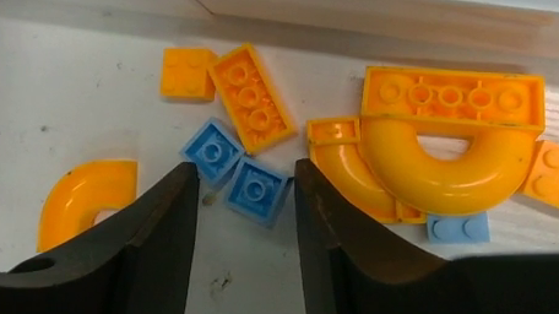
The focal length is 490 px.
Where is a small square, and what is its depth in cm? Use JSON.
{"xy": [256, 191], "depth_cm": 15.3}
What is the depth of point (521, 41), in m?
0.129
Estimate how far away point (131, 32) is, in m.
0.176
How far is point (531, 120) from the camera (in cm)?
13.0
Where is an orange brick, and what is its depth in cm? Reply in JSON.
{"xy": [185, 80], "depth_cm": 15.7}
